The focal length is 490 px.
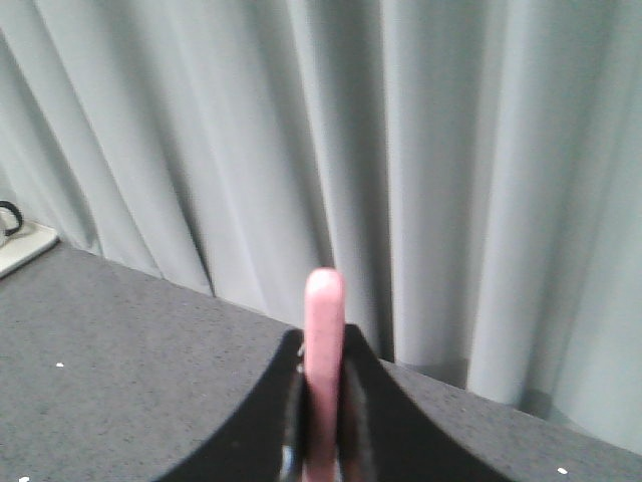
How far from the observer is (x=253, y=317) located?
663 mm

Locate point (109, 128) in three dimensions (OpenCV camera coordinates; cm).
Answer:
(-24.3, -11.8, 58.2)

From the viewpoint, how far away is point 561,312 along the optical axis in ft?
1.555

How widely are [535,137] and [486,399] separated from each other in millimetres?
296

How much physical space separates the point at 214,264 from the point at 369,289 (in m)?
0.232

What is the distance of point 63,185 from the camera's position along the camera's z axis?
0.765m

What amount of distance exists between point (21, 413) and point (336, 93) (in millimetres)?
500

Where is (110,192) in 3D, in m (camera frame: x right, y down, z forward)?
(-0.284, -0.051, 0.683)

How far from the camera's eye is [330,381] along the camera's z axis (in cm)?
9.5

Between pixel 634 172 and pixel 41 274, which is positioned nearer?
pixel 634 172

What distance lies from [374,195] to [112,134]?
319 mm

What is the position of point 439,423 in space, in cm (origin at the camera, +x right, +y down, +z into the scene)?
(12.5, 19.8, 50.8)

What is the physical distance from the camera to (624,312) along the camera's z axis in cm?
42.0

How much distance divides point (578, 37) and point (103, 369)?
1.965 feet

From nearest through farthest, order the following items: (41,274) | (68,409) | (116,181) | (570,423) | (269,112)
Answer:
(269,112)
(570,423)
(68,409)
(116,181)
(41,274)

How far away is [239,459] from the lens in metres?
0.065

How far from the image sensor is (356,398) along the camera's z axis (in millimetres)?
82

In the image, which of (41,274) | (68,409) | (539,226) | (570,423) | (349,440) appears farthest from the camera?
(41,274)

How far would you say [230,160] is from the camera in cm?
52.3

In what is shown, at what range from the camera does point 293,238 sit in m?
0.556

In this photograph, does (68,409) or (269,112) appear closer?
(269,112)

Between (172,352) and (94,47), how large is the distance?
0.364 m

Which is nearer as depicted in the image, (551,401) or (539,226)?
(539,226)
